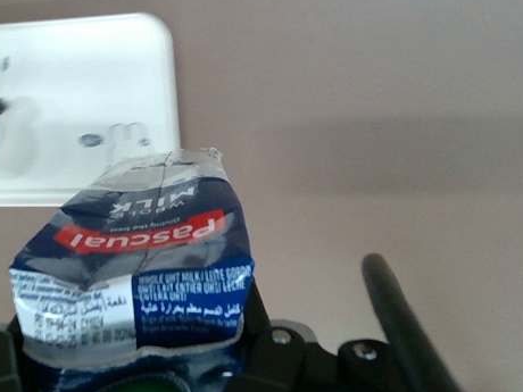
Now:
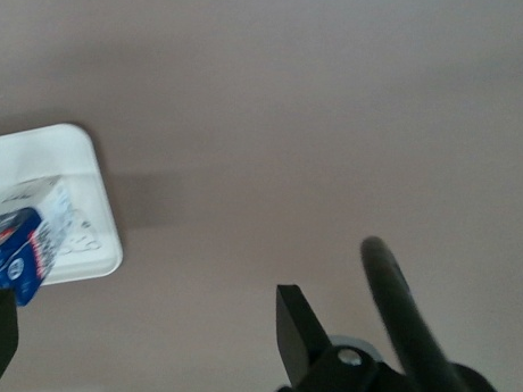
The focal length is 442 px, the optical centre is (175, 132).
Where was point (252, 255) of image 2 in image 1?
[331, 207]
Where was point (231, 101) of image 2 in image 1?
[346, 15]
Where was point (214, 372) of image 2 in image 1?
hidden
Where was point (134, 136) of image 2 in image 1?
[221, 43]
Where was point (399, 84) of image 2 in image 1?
out of view
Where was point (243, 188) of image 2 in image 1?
[338, 124]
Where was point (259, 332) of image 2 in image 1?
[318, 300]
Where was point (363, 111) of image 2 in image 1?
[504, 50]
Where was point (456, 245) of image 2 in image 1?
out of view
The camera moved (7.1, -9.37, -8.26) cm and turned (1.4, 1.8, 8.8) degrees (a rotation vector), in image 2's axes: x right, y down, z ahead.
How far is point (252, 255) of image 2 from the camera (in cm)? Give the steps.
Match in image 1: (331, 207)
Lens distortion: small
Without the rotation = (331, 207) rotated by (-1.4, -1.8, -8.8) degrees = (326, 194)
Disparity in x = 326 - 252 = 74 px
Pixels from centre = 326 - 175 = 151 px
Depth = (focal length * move right - pixels from centre * move ahead) / disparity = (442 * 7.1 - 151 * (-8.26)) / 74 = (3138.2 - (-1247.26)) / 74 = 4385.46 / 74 = 59.3 cm
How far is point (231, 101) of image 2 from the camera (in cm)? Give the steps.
Match in image 1: (346, 15)
Lens distortion: small
Without the rotation = (346, 15) rotated by (-1.4, -1.8, -8.8) degrees = (311, 4)
Disparity in y = 4 - 101 = -97 px
Pixels from centre = 4 - 132 = -128 px
Depth = (focal length * move down - pixels from centre * move ahead) / disparity = (442 * (-9.37) - (-128) * (-8.26)) / (-97) = (-4141.54 - 1057.28) / (-97) = -5198.82 / (-97) = 53.6 cm
